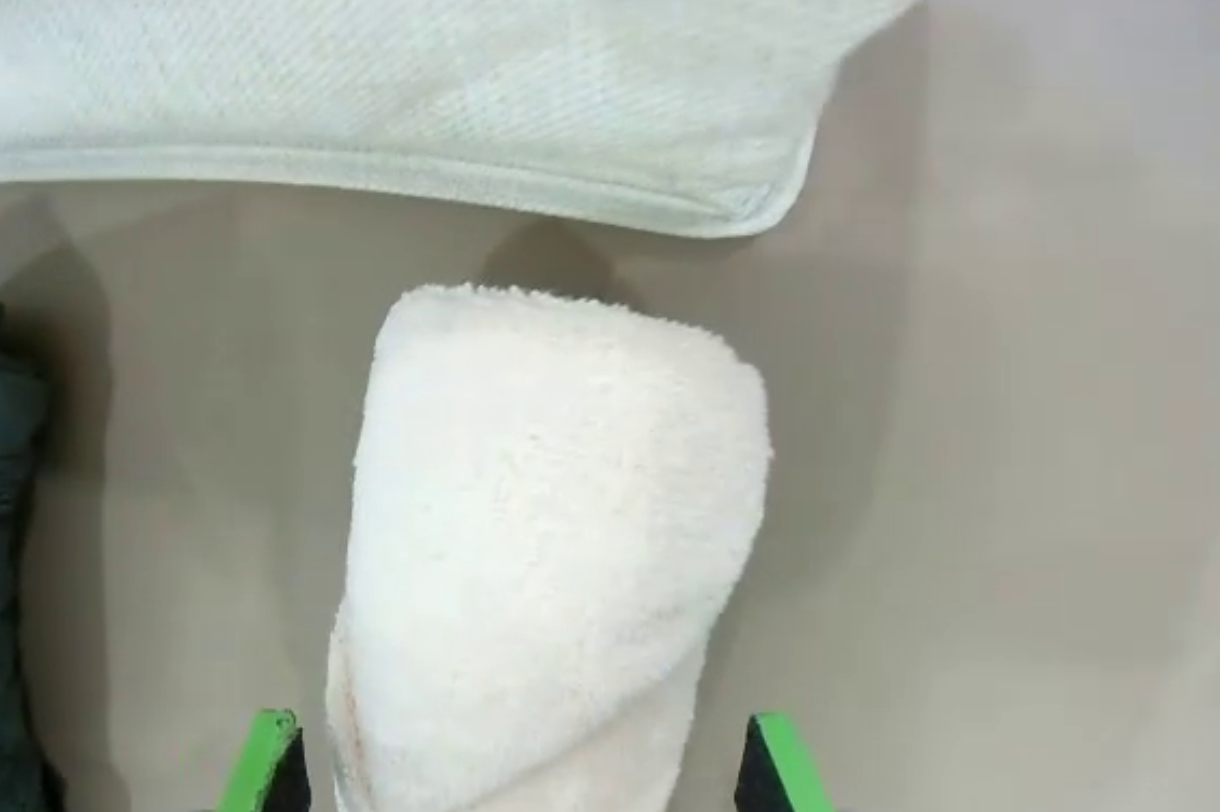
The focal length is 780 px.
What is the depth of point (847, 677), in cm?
19.0
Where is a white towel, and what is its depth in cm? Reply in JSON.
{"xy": [562, 456], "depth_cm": 11.3}
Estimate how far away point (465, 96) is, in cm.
10.2
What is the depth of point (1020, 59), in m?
0.153
